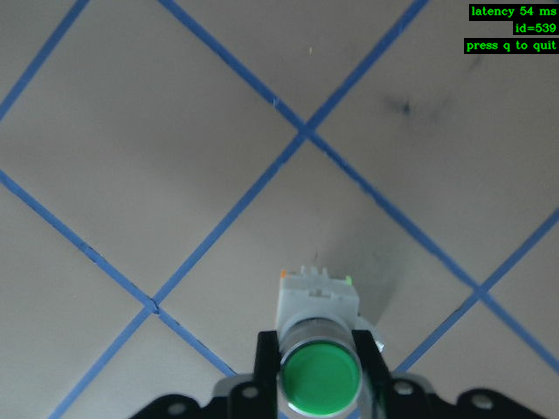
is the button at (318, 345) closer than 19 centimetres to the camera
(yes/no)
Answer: yes
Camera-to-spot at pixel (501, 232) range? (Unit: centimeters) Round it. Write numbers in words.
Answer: forty centimetres
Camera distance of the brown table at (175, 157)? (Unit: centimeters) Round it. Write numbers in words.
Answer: forty centimetres
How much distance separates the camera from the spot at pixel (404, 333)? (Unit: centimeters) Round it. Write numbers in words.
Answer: forty-one centimetres
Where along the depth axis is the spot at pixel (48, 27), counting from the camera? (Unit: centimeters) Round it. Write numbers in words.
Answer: thirty-eight centimetres
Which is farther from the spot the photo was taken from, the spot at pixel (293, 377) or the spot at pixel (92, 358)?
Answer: the spot at pixel (92, 358)
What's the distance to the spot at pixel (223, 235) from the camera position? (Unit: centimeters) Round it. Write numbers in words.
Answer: forty-one centimetres
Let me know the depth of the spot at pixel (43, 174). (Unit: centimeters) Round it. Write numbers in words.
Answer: forty centimetres
